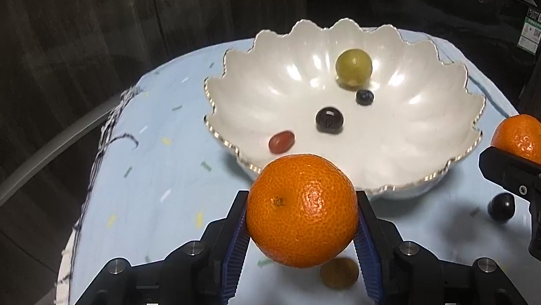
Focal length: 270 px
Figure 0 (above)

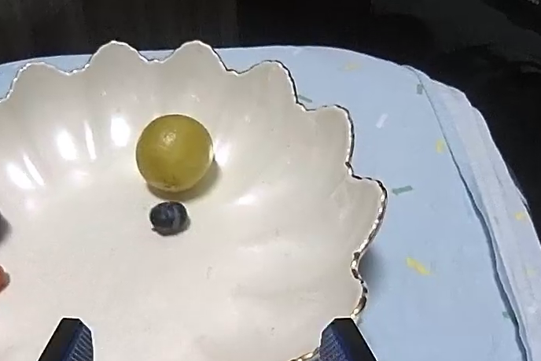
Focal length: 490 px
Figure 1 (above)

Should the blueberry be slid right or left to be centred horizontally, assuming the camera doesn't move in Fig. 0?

Left

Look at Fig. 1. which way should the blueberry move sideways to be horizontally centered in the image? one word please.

Right

